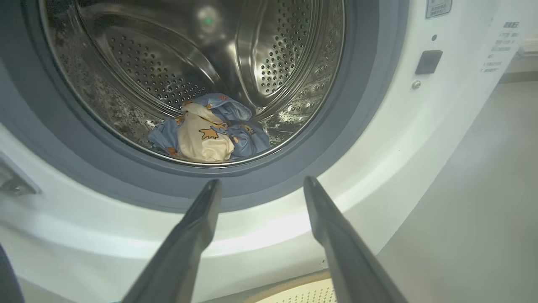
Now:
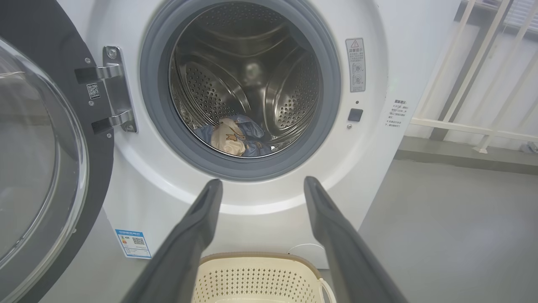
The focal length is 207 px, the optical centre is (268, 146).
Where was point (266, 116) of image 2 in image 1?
[244, 83]
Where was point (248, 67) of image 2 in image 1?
[200, 15]
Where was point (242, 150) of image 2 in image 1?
[230, 148]
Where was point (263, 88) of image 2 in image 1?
[231, 43]
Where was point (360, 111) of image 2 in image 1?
[438, 53]
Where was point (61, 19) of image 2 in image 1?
out of view
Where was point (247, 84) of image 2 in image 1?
[205, 42]
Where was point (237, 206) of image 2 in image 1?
[245, 234]
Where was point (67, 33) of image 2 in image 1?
out of view
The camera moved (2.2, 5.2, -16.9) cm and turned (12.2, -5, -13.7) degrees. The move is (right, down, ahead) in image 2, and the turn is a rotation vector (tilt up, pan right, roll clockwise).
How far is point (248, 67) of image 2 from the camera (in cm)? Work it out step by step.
Match in image 1: (200, 15)
Lens distortion: small
Corrected for the turn = (200, 15) rotated by (-12.2, 5, 13.7) degrees = (249, 63)
Parallax in y = 63 - 67 = -4 px, too small to triangulate
Depth by eye: about 59.9 cm
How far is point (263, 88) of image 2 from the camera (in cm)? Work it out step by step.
Match in image 1: (231, 43)
Lens distortion: small
Corrected for the turn = (231, 43) rotated by (-12.2, 5, 13.7) degrees = (270, 90)
Parallax in x = 270 - 263 = 7 px, too small to triangulate
Depth by eye: about 63.8 cm
